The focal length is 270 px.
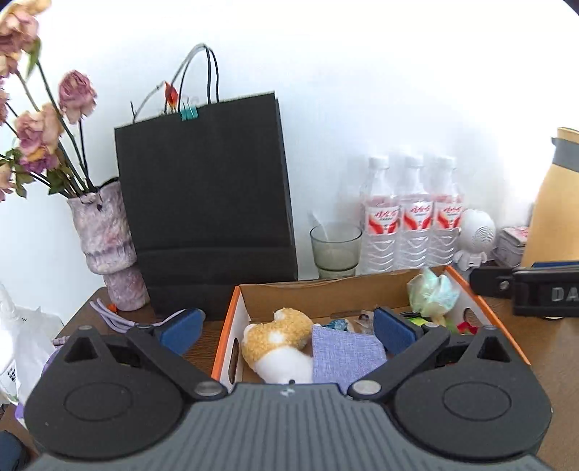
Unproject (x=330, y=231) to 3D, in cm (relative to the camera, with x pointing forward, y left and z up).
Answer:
(46.4, -7.3, 1.9)

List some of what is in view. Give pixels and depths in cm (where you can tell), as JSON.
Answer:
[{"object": "plush toy", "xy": [279, 341], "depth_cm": 29.9}, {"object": "black paper bag", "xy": [206, 203], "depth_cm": 35.2}, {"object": "purple cloth", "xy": [344, 351], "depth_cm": 29.5}, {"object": "white plastic bag", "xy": [22, 348]}, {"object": "purple cable", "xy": [116, 319]}, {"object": "crumpled green wad", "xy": [432, 290], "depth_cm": 32.8}]

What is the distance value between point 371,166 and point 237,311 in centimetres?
29.1

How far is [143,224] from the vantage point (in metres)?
0.369

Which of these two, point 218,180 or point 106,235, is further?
point 106,235

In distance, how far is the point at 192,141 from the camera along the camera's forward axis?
0.322 m

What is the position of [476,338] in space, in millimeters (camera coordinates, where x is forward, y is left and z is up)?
(73, -65, -33)

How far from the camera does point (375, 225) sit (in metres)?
0.412

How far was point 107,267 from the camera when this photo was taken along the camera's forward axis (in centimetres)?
39.1

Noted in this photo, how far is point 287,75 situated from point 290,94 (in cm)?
3.4

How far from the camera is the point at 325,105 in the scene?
388 mm

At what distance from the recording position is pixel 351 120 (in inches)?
15.61

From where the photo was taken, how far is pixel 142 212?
1.186 feet

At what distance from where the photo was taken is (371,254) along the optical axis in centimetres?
43.7

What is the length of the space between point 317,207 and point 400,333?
1.220 ft

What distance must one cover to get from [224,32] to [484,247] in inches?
23.18

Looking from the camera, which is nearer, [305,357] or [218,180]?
[305,357]

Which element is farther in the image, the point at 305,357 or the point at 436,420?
the point at 305,357
